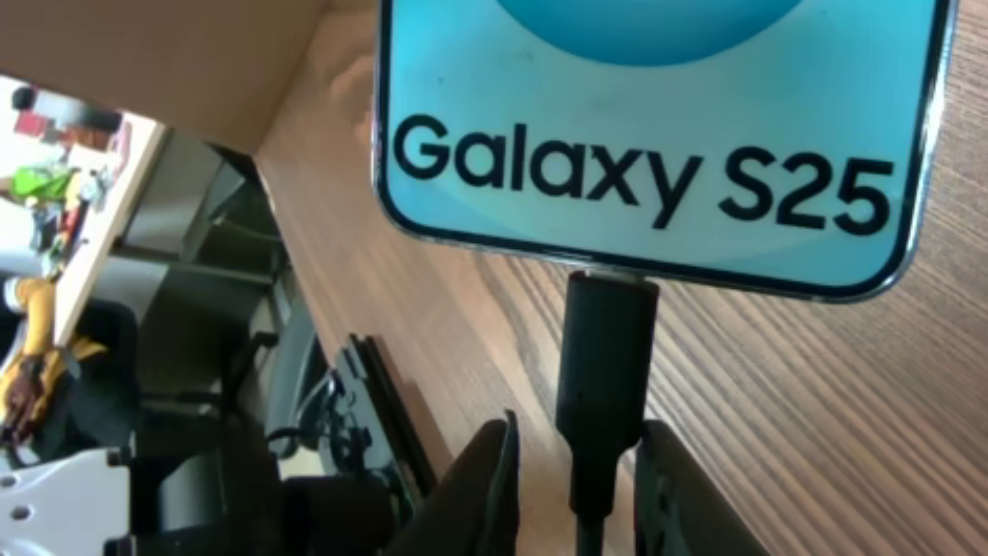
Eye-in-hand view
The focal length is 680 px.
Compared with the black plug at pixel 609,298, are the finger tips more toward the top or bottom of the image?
bottom
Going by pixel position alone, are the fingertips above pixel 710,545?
yes
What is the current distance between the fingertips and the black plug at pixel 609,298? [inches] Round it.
approximately 1 inch
